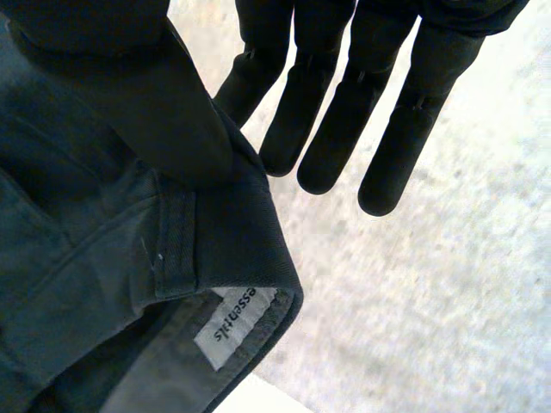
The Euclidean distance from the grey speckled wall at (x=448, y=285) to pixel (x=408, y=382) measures 217 mm.
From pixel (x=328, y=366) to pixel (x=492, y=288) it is 370 mm.
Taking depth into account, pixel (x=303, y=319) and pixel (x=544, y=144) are 596 mm apart.
